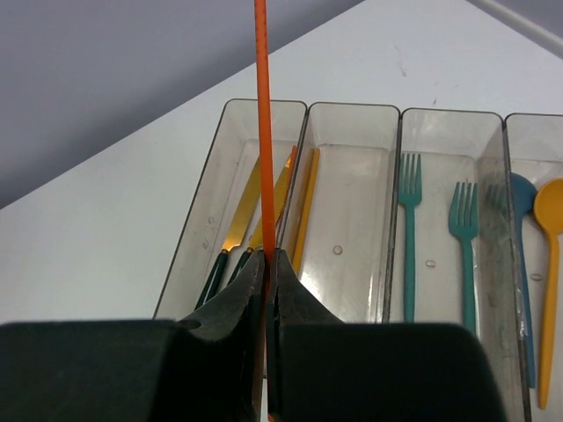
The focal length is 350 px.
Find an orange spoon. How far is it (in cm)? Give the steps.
Pixel: (548, 204)
Edge pixels: (548, 182), (548, 393)
Apparent span = 393 − 182 = 211 px
Real span ≈ 15.8 cm
Depth = focal length × real span ÷ apparent span = 350 × 15.8 ÷ 211 = 26.2 cm
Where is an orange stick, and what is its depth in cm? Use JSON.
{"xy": [262, 75], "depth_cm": 13.7}
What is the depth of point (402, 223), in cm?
30.5
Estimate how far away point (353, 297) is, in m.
0.286
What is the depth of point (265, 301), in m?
0.091
